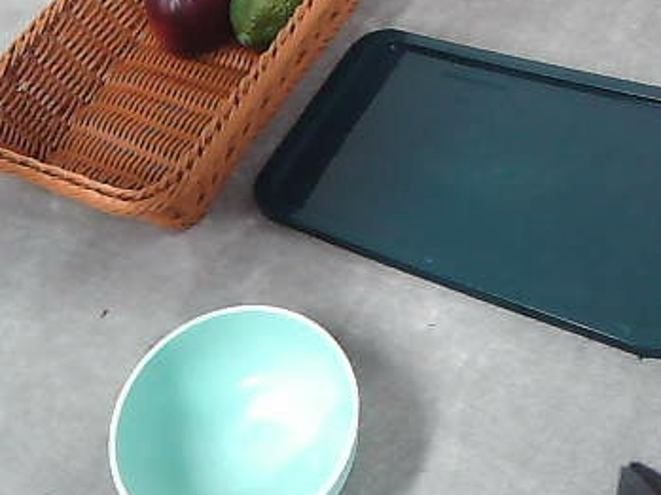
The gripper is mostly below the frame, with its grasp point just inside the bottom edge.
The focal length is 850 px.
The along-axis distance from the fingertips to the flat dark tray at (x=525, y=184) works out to thirty-seven centimetres.
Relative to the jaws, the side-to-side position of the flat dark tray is thirteen centimetres right.
